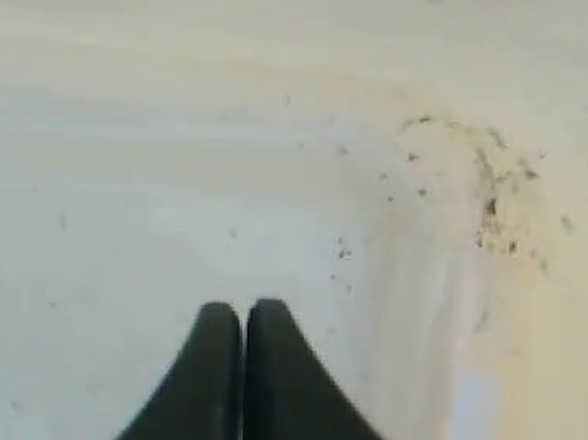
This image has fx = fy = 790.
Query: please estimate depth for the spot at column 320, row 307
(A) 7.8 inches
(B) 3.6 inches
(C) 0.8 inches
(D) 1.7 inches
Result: (A)
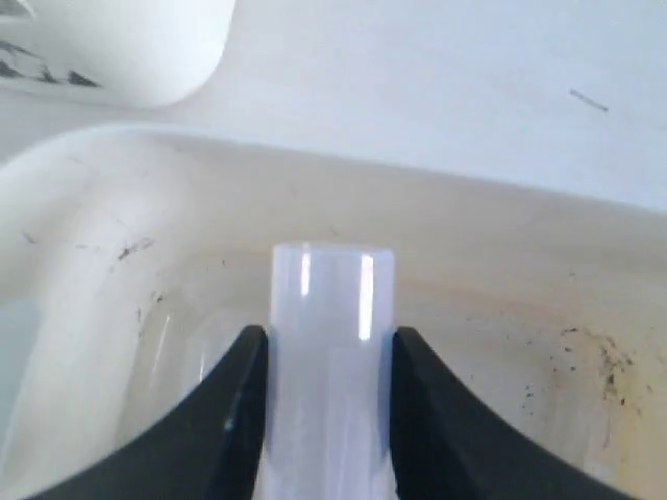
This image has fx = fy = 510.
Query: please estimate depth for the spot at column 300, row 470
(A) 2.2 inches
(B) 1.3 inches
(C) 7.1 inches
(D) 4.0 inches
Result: (D)
